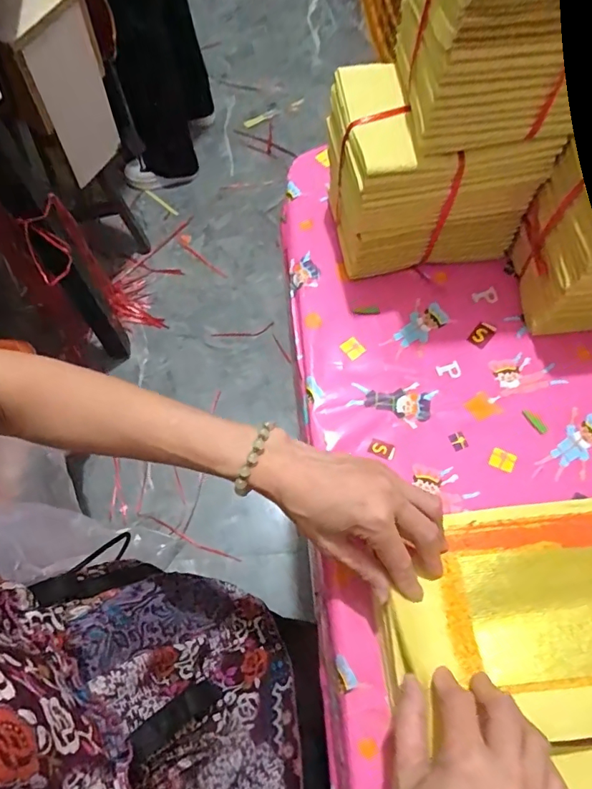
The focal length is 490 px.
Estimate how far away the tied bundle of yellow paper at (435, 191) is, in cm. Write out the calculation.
Endpoints: (327, 140), (566, 140)
Physical span ≈ 22.7 cm
Span in pixels = 566 − 327 = 239 px
Distance = focal length × physical span ÷ span in pixels = 490 × 22.7 ÷ 239 = 46.5 cm
